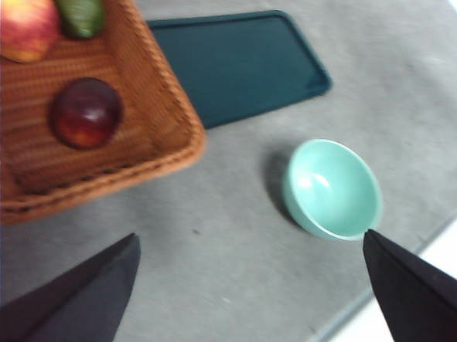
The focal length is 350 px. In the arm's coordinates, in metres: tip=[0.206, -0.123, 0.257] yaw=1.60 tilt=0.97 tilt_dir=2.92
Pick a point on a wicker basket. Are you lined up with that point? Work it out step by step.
Wicker basket: pixel (158, 102)
Spot straight below the gripper: (159, 327)
Gap right in the image: about -0.039 m
Gap up in the image: about 0.206 m
Image right, in the arm's axes = (cos(yaw), sin(yaw)) = (cos(1.60), sin(1.60)) = (-0.029, 1.000)
Image up, in the arm's axes = (-sin(yaw), cos(yaw)) = (-1.000, -0.029)
Move = gap right * image right + gap up * image up = -0.039 * (-0.029, 1.000) + 0.206 * (-1.000, -0.029) = (-0.205, -0.045) m
Goal = tip + move = (0.206, -0.123) + (-0.205, -0.045) = (0.001, -0.168) m
Distance to move = sqrt((-0.205)^2 + (-0.045)^2) = 0.210 m
Lined up (within 0.02 m)? 0.210 >= 0.02, so no
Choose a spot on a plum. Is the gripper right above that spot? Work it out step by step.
Plum: pixel (86, 113)
Spot straight below the gripper: (159, 327)
Gap right in the image: about -0.096 m
Gap up in the image: about 0.155 m
Image right, in the arm's axes = (cos(yaw), sin(yaw)) = (cos(1.60), sin(1.60)) = (-0.029, 1.000)
Image up, in the arm's axes = (-sin(yaw), cos(yaw)) = (-1.000, -0.029)
Move = gap right * image right + gap up * image up = -0.096 * (-0.029, 1.000) + 0.155 * (-1.000, -0.029) = (-0.152, -0.100) m
Goal = tip + move = (0.206, -0.123) + (-0.152, -0.100) = (0.054, -0.223) m
Distance to move = sqrt((-0.152)^2 + (-0.100)^2) = 0.182 m
Lined up (within 0.02 m)? 0.182 >= 0.02, so no
